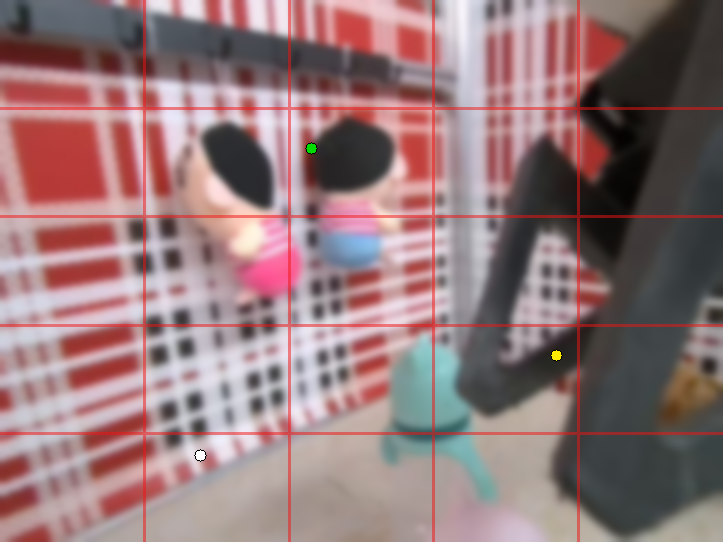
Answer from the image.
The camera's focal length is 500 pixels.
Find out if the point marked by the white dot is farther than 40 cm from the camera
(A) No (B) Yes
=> B
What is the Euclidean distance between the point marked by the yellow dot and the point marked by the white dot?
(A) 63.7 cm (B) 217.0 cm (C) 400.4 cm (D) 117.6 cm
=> A
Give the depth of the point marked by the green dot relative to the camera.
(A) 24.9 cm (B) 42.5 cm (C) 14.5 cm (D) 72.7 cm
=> D
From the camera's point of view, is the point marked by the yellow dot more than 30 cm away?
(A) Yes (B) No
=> B
